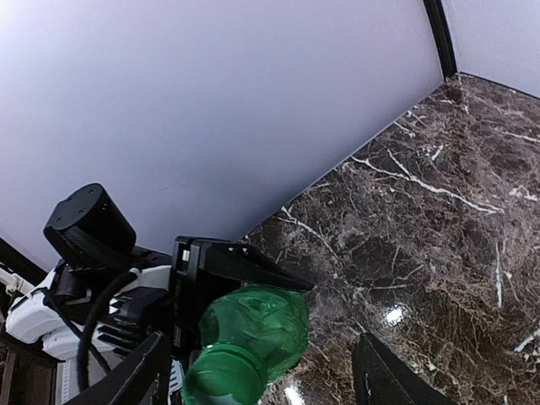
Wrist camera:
In which lateral direction, left or right, does the green cap at (x=228, y=375) sit relative to the gripper? Reply in plain English.
Answer:
Left, I think.
please estimate depth for the green cap at (x=228, y=375)
[cm] Round it. Reply in plain English.
Answer:
The green cap at (x=228, y=375) sits about 9 centimetres away.
